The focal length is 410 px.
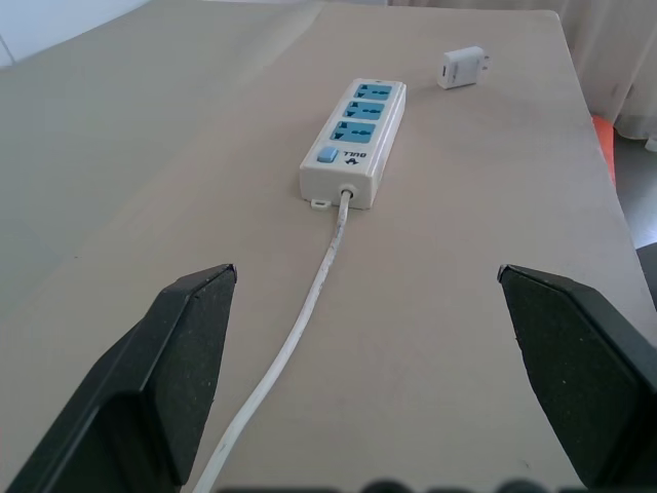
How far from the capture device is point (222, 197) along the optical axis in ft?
0.980

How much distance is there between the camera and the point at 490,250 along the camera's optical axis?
0.249 metres

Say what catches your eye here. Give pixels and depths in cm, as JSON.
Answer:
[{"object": "strip", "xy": [354, 139], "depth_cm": 28.8}]

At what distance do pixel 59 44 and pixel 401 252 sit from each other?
59.4 cm

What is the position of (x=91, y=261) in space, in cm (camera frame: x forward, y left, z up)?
(25.2, 14.9, -0.9)

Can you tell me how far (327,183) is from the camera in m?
0.268

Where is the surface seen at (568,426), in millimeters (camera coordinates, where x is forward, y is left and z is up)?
(74, -45, -33)

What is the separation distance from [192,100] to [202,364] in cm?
39.8

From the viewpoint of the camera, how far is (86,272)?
0.245 m

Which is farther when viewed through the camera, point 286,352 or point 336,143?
point 336,143

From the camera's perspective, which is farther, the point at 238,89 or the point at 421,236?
the point at 238,89

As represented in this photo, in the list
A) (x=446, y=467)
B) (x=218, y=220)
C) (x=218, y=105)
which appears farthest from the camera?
(x=218, y=105)

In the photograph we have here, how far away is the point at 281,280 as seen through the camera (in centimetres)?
23.5

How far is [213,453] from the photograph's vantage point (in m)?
0.161

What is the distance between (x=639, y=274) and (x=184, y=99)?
0.416 m

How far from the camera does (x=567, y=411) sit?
7.4 centimetres

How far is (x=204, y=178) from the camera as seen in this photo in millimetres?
316

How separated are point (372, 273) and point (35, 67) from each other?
0.530 metres
